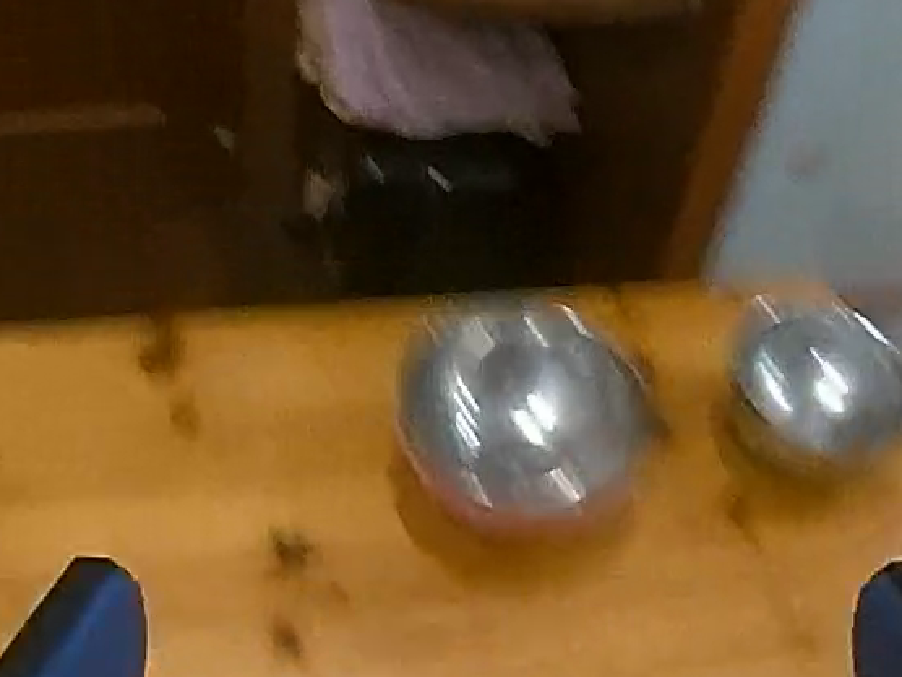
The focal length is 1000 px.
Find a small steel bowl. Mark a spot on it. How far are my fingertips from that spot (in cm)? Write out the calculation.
Where the fingertips would meet: pixel (486, 567), depth ~ 13.1 cm
Small steel bowl: pixel (516, 409), depth ~ 49.5 cm
Forward = object depth - fingertip depth = 49.5 - 13.1 = 36.4 cm
Right of the fingertips ~ 1.4 cm
Down from the fingertips ~ 1.6 cm
Straight-line distance = sqrt(forward**2 + right**2 + down**2) = sqrt(36.4**2 + 1.4**2 + 1.6**2) = 36.5 cm
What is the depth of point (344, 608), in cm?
44.8
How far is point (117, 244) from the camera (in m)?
1.53
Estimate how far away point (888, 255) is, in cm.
108.7
